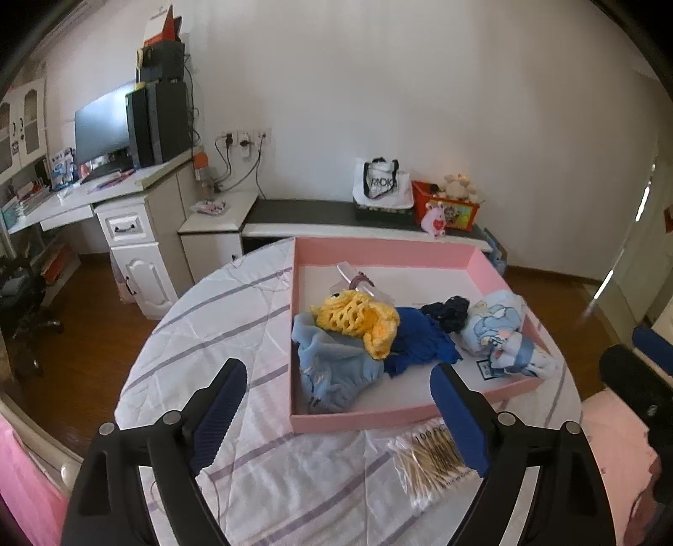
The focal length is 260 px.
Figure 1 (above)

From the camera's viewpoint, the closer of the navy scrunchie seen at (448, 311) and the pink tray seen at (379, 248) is the navy scrunchie.
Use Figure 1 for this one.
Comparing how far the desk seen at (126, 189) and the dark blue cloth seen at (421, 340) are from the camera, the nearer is the dark blue cloth.
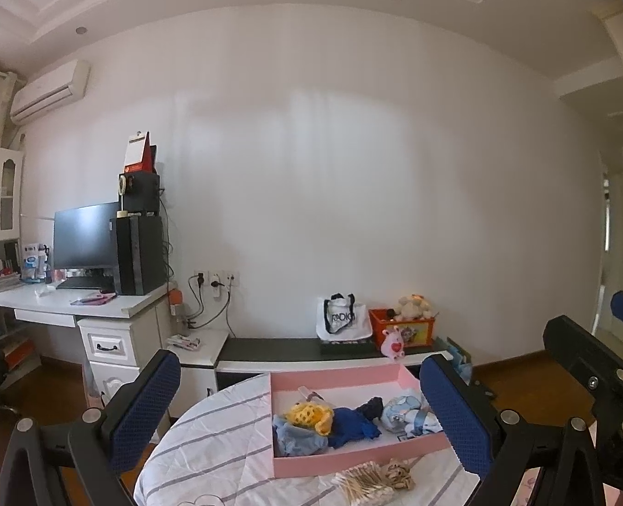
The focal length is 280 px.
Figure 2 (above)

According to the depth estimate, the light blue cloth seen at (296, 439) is 335 mm from the camera.
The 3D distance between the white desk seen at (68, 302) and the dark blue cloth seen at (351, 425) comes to 1296 mm.
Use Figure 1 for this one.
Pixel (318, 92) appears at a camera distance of 901 mm.
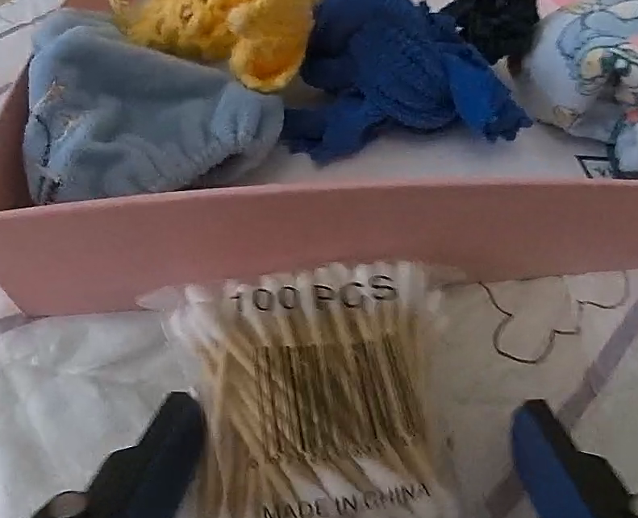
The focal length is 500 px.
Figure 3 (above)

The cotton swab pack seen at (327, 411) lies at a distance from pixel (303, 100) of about 97 mm.
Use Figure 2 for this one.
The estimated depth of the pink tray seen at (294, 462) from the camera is 298 mm.
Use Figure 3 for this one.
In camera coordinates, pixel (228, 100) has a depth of 122 mm.
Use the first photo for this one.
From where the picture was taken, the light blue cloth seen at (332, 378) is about 209 mm away.
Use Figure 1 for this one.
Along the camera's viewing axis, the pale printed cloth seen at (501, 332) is 224 mm out.
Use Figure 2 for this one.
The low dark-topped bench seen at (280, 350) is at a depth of 1374 mm.
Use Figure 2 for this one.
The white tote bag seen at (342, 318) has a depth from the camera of 1401 mm.
